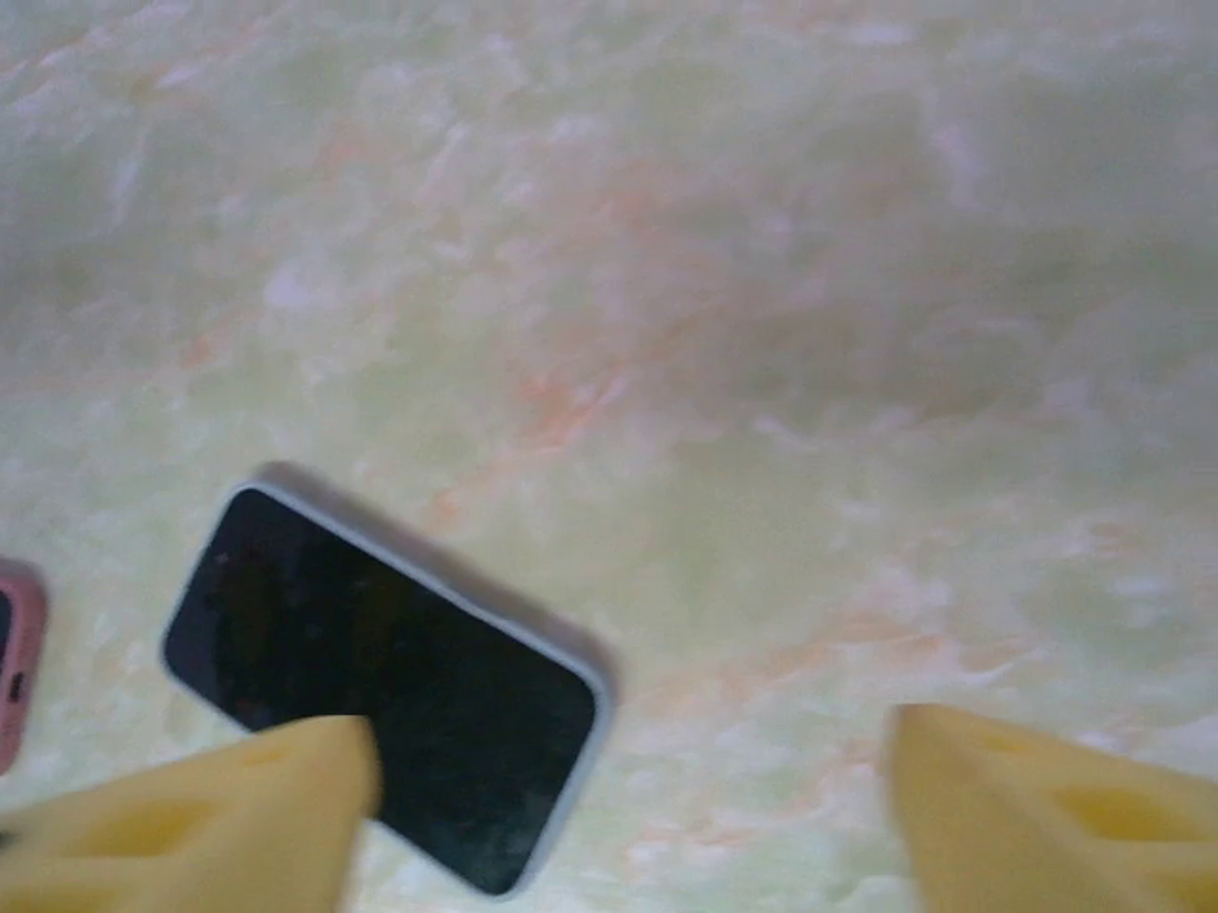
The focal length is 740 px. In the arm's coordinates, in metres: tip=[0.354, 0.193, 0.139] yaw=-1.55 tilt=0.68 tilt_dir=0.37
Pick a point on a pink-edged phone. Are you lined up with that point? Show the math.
Pink-edged phone: pixel (23, 600)
Spot straight below the gripper: (746, 667)
Gap right in the image: about -0.263 m
Gap up in the image: about 0.024 m
Image right, in the arm's axes = (cos(yaw), sin(yaw)) = (cos(-1.55), sin(-1.55)) = (0.021, -1.000)
Image up, in the arm's axes = (-sin(yaw), cos(yaw)) = (1.000, 0.021)
Move = gap right * image right + gap up * image up = -0.263 * (0.021, -1.000) + 0.024 * (1.000, 0.021) = (0.018, 0.264) m
New position = tip + move = (0.354, 0.193) + (0.018, 0.264) = (0.372, 0.457) m
Length of the move = sqrt(0.018^2 + 0.264^2) = 0.265 m
Lined up (within 0.02 m)? 0.265 >= 0.02, so no
